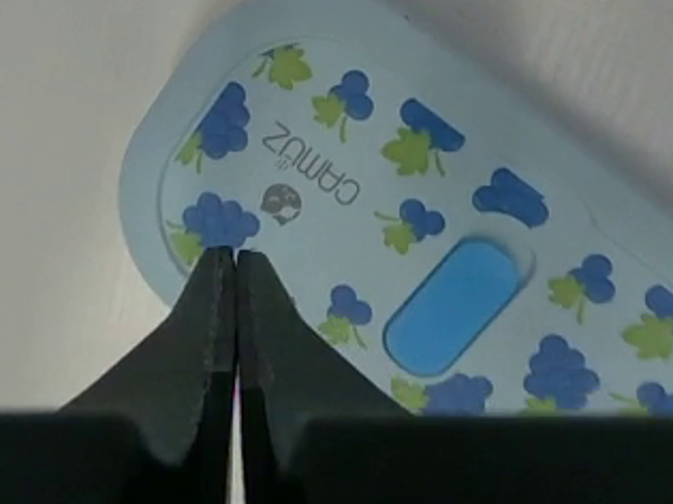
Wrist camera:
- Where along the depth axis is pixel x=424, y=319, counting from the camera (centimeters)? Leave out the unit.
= 21.8
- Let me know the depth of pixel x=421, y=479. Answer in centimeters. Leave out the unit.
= 3.5
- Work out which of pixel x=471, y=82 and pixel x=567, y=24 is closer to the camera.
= pixel x=471, y=82
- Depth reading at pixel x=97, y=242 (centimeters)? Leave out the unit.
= 28.4
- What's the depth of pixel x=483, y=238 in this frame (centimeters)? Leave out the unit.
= 20.9
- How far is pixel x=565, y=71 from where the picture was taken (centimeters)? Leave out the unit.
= 24.0
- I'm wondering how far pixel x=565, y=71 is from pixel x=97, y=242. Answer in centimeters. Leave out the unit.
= 16.1
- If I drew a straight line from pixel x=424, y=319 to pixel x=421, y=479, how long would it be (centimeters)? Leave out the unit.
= 18.4
